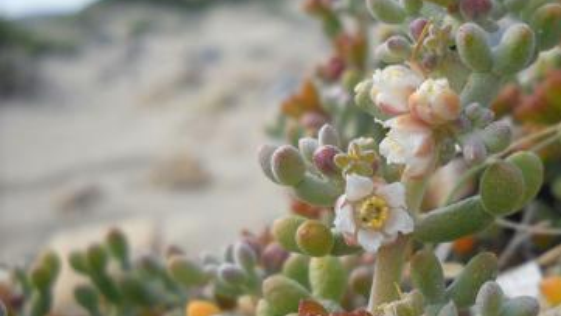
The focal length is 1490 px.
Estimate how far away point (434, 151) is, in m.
0.159
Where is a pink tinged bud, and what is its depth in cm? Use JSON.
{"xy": [435, 103], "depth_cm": 15.5}
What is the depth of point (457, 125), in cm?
15.8
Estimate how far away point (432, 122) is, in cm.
15.7
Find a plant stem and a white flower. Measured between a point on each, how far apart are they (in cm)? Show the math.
Plant stem: pixel (395, 252), depth ≈ 16.5 cm
White flower: pixel (372, 212), depth ≈ 15.8 cm
Gap across the image ≈ 0.5 cm
Depth gap = 16.5 - 15.8 = 0.7 cm
Distance = √(gap across the image² + depth gap²) = √(0.5² + 0.7²) = 0.9 cm
